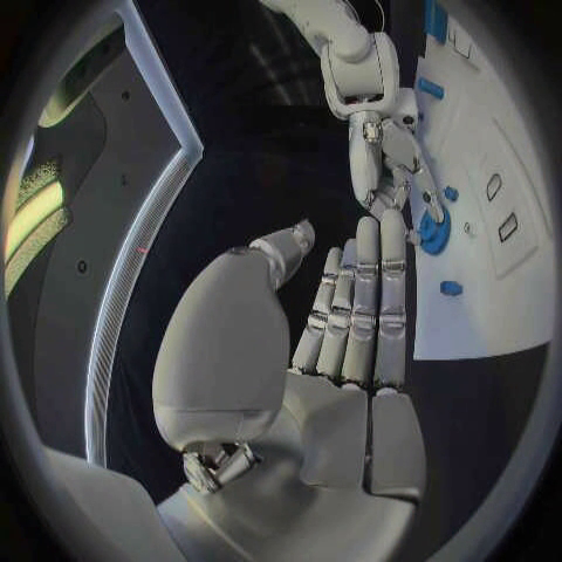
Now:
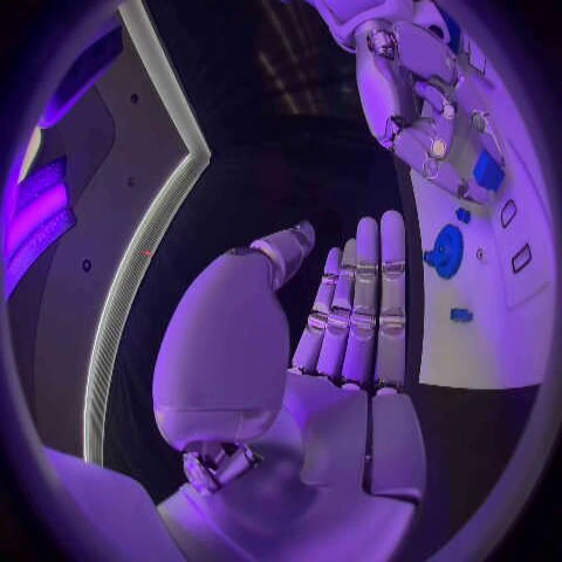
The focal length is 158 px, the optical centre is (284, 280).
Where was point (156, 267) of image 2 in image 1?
[151, 264]
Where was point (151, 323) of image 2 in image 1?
[149, 321]
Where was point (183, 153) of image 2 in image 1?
[175, 148]
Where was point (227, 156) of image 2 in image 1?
[220, 150]
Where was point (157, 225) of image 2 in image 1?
[151, 222]
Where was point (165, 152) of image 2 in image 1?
[158, 149]
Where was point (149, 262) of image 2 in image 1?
[144, 260]
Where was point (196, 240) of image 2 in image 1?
[191, 235]
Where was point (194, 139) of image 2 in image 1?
[187, 134]
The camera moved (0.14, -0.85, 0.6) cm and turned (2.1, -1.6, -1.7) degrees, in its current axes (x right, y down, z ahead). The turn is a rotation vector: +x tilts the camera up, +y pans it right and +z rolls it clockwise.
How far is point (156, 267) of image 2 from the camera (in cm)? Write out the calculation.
Match in image 1: (151, 264)
Lens distortion: too large to triangulate
Depth by eye ≈ 90.1 cm
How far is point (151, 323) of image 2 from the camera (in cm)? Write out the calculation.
Match in image 1: (149, 321)
Lens distortion: too large to triangulate
Depth by eye ≈ 74.0 cm
